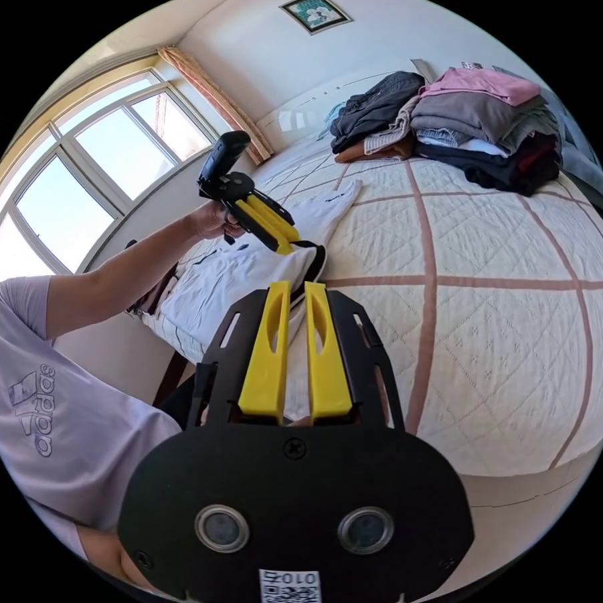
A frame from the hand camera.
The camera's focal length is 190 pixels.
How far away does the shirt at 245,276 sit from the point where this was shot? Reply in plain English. It's roughly 351 mm from the lens.
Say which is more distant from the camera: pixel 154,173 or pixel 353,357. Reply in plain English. The farther one is pixel 154,173.
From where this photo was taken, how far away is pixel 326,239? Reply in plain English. The camera is 302 mm from pixel 326,239.
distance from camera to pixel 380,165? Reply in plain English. About 411 mm.
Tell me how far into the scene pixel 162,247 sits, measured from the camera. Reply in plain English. Estimated at 277 mm.
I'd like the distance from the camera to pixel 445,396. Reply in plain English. Roughly 115 mm from the viewpoint.
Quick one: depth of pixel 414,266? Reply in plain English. I'd estimate 194 mm.
